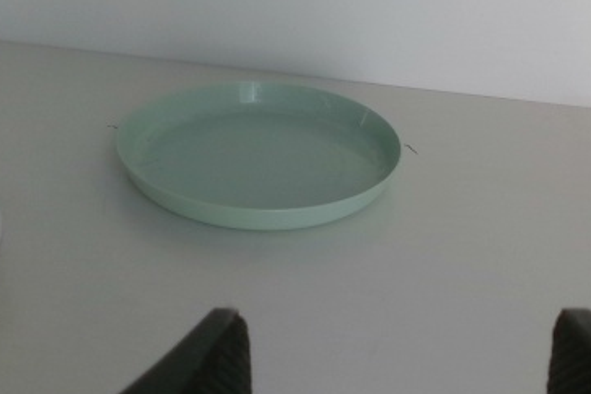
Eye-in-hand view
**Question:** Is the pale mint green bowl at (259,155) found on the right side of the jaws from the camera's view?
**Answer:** Nope

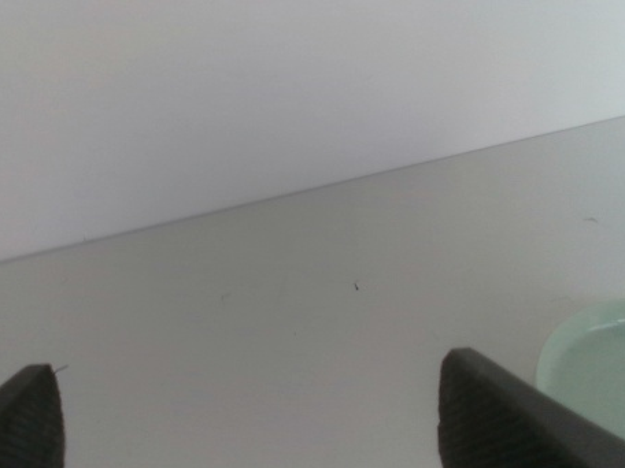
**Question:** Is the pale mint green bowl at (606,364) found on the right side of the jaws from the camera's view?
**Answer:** Yep

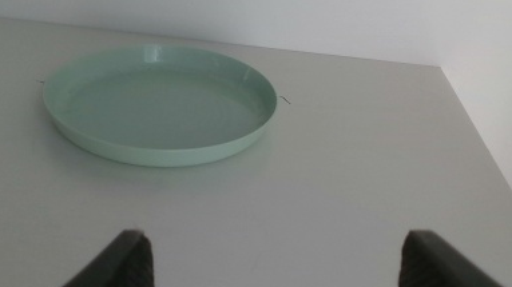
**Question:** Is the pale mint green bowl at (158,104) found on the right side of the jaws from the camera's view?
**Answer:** Nope

